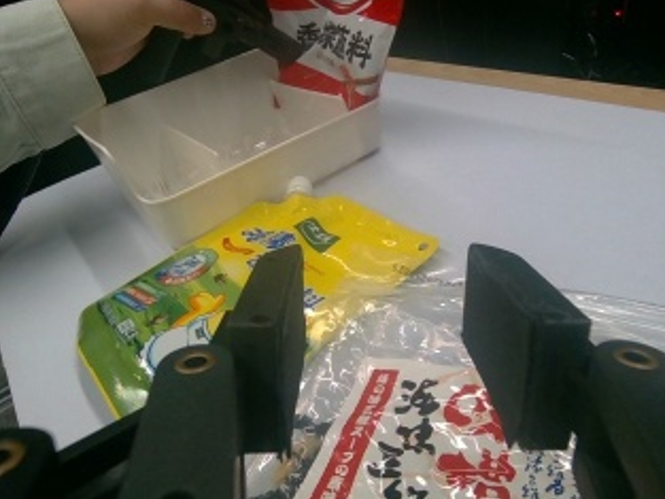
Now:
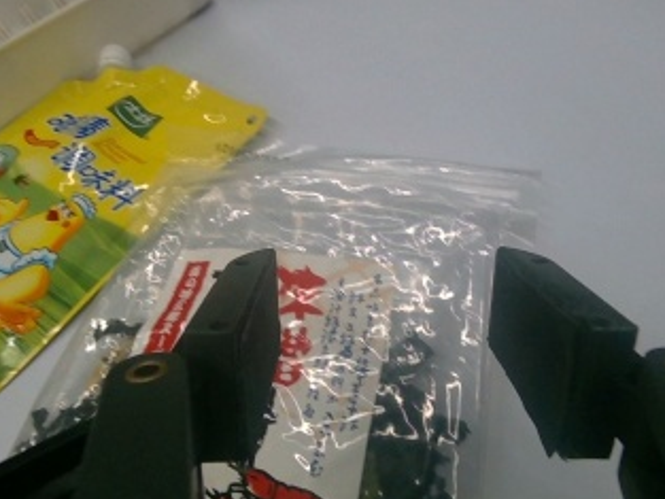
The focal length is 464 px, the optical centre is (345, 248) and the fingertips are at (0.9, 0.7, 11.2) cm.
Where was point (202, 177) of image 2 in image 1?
[380, 292]
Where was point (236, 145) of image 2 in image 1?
[411, 267]
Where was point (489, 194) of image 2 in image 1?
out of view
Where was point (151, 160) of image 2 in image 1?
[330, 273]
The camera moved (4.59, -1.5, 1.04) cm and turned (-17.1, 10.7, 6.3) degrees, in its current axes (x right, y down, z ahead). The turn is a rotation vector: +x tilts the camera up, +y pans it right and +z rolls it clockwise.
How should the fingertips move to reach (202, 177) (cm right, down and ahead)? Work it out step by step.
Same point in image 1: (380, 292)
Lens distortion: small
With the camera's turn undone = (380, 292) rotated by (17.1, -10.7, -6.3) degrees = (289, 153)
Disparity in x = 289 - 202 = 87 px
Pixels from centre = 289 - 345 = -56 px
Depth = (focal length · move right - pixels from centre · move ahead) / disparity = (464 · 4.59 - (-56) · 1.04) / 87 = (2129.76 - (-58.24)) / 87 = 2188 / 87 = 25.1 cm
Right of the camera = (x - centre x) · depth / focal length = (202 - 345) · 25.1 / 464 = -7.7 cm
Down from the camera = (y - centre y) · depth / focal length = (177 - 248) · 25.1 / 464 = -3.8 cm
From the fingertips = (right, down, depth) - fingertips = (-7.7, -3.8, 25.1) - (0.9, 0.7, 11.2) = (-8.6, -4.5, 13.9) cm
Between the fingers? no
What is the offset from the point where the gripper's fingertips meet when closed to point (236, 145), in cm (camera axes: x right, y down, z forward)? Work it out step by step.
Same point in image 1: (411, 267)
Lens distortion: small
With the camera's turn undone = (411, 267) rotated by (17.1, -10.7, -6.3) degrees = (318, 123)
Disparity in x = 318 - 236 = 82 px
Pixels from centre = 318 - 345 = -27 px
Depth = (focal length · move right - pixels from centre · move ahead) / disparity = (464 · 4.59 - (-27) · 1.04) / 82 = (2129.76 - (-28.08)) / 82 = 2157.84 / 82 = 26.3 cm
Right of the camera = (x - centre x) · depth / focal length = (236 - 345) · 26.3 / 464 = -6.2 cm
Down from the camera = (y - centre y) · depth / focal length = (145 - 248) · 26.3 / 464 = -5.8 cm
From the fingertips = (right, down, depth) - fingertips = (-6.2, -5.8, 26.3) - (0.9, 0.7, 11.2) = (-7.1, -6.5, 15.1) cm
Between the fingers? no
